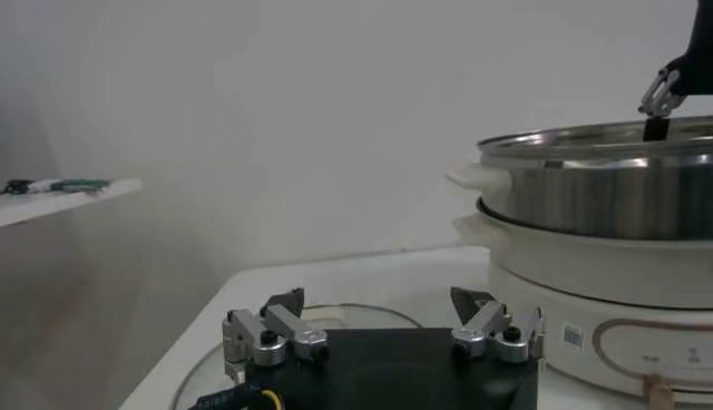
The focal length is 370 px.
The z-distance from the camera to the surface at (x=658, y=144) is 0.255 metres.
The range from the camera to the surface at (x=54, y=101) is 0.670 metres.
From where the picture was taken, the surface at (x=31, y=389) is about 0.804 metres away.
